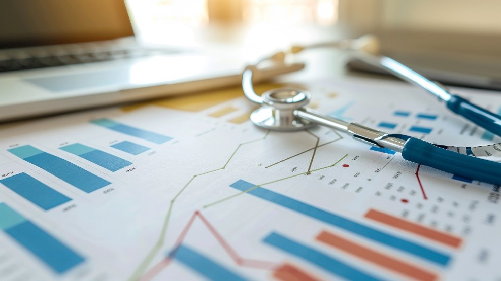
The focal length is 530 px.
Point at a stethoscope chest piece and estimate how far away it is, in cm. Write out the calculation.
Position in the image: (281, 110)
Edges: (250, 118), (309, 101)
Apparent span = √((309 − 250)² + (118 − 101)²) = 61 px
Physical span ≈ 4.5 cm
Depth = focal length × physical span / apparent span = 530 × 4.5 / 61 = 39.1 cm
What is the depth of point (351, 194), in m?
0.290
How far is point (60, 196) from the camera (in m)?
0.295
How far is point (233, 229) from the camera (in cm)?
26.2
